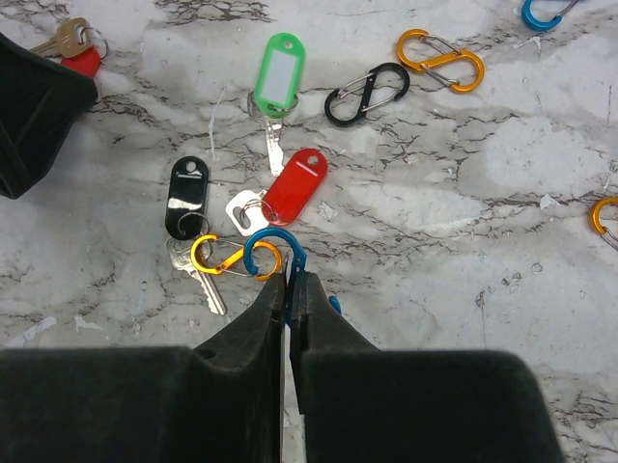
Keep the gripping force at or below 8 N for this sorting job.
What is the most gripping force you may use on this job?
8 N
Along the viewing direction, how far away is the black-tagged key seen at (185, 198), in centimetres? Digits only.
21.7
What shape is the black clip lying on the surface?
An S or figure-eight shape
How much distance lies between the green-tagged key seen at (278, 76) and the orange clip seen at (224, 255), point to point, in centimetres? Digits only.
10.5
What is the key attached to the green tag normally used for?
It is normally used to open and close a lock.
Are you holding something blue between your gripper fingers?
Yes, I have a blue clip between my gripper fingers.
Camera distance of the orange clip seen at (224, 255), in centimetres? Digits only.
21.9
